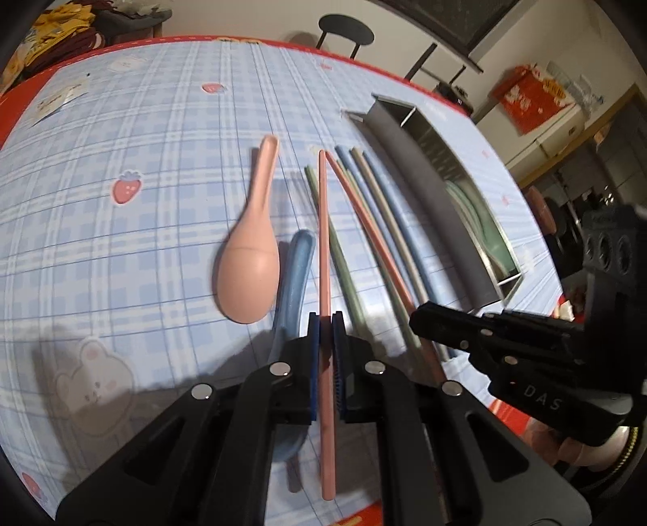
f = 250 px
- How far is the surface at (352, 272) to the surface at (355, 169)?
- I'd say 4.4 in.
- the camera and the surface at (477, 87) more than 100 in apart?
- no
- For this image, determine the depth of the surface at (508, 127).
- Roughly 50.4 in from the viewpoint.
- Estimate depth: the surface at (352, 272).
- 7.3 in, roughly.
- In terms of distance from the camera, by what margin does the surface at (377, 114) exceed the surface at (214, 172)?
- 3.6 in more distance.
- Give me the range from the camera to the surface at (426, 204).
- I'd say 9.9 in.
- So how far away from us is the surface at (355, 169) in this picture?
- Its depth is about 9.2 in.
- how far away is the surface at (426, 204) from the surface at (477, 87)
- About 77.2 in.
